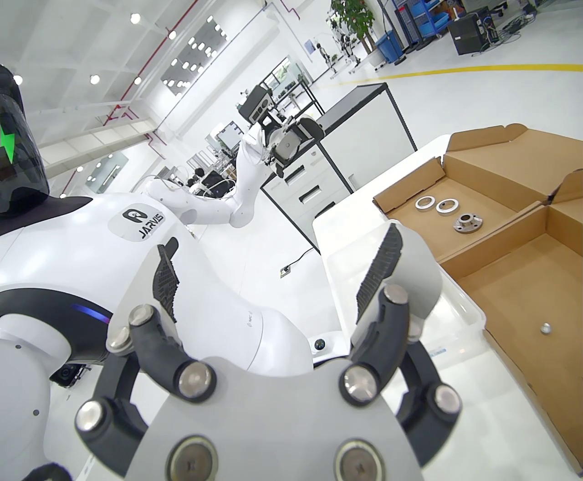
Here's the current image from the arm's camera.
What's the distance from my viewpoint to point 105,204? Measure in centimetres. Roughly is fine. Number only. 34
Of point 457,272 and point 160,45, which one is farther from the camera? point 160,45
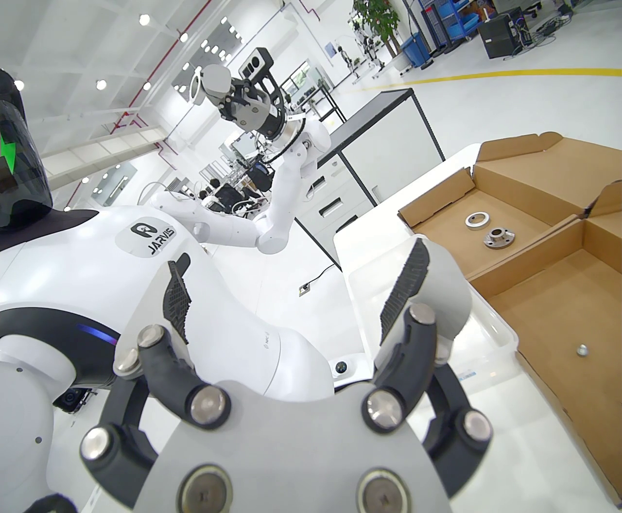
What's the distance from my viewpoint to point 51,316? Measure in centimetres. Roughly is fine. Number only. 25
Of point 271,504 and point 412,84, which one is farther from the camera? point 412,84
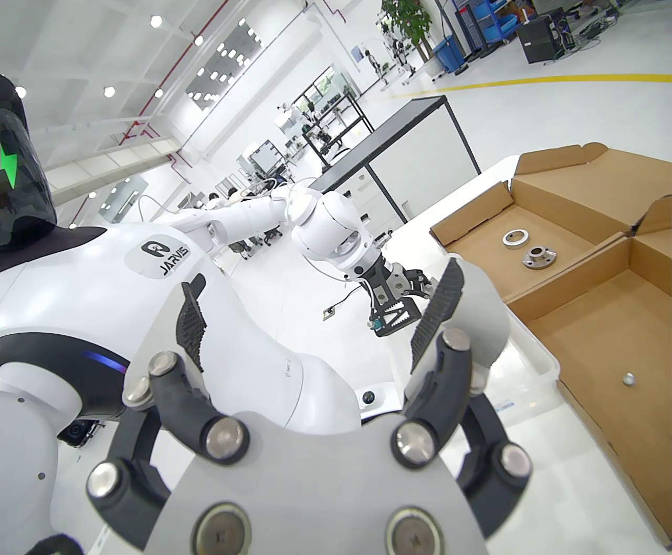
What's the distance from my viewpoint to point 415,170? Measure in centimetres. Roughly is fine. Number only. 99
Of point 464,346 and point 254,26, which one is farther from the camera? point 254,26
